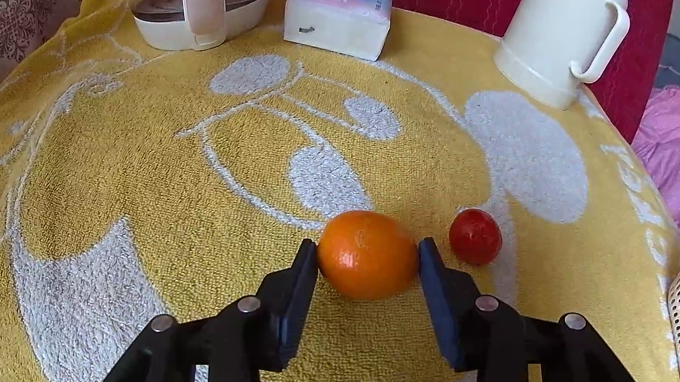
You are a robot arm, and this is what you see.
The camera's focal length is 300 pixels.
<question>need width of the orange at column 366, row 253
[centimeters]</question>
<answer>about 3.8 cm</answer>
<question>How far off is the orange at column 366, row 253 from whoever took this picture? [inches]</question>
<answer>about 4.0 in</answer>
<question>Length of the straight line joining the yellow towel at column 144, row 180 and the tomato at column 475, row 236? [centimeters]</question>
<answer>about 17.8 cm</answer>
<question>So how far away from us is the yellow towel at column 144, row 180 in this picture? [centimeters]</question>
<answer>about 13.3 cm</answer>
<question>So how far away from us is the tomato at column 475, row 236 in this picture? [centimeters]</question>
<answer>about 14.2 cm</answer>
